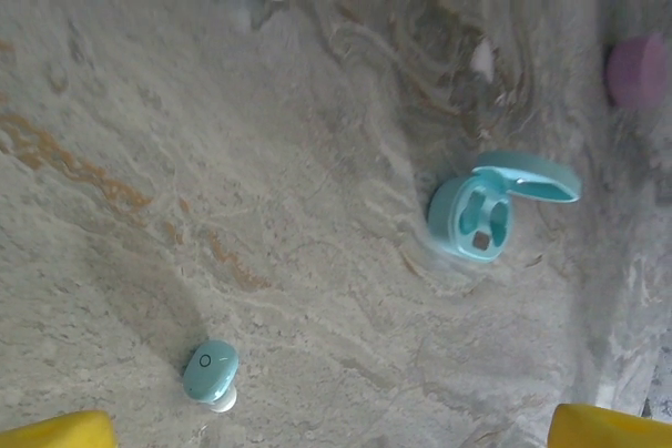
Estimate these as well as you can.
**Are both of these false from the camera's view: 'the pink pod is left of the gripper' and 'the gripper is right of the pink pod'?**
yes

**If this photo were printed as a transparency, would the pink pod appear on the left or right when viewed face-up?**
right

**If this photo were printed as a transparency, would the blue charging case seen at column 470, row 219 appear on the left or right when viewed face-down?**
left

